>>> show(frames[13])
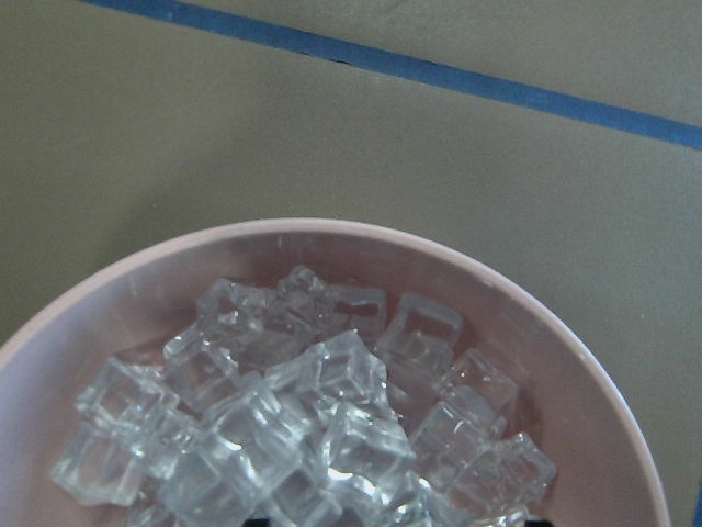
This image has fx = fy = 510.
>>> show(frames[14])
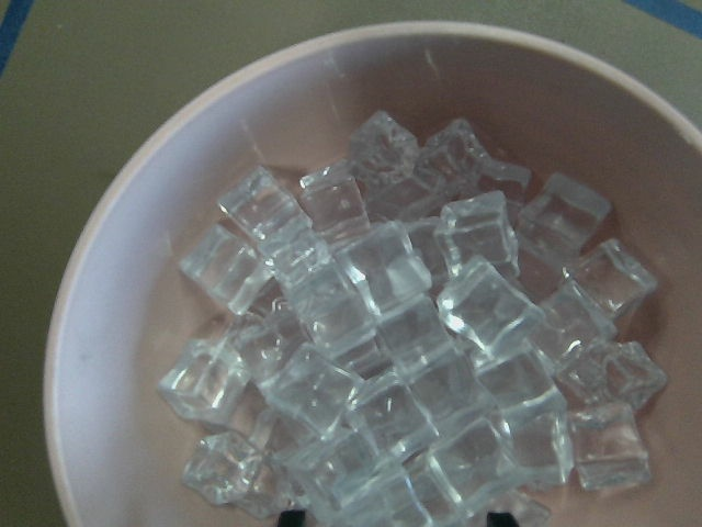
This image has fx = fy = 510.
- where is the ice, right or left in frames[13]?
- left
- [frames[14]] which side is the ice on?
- right
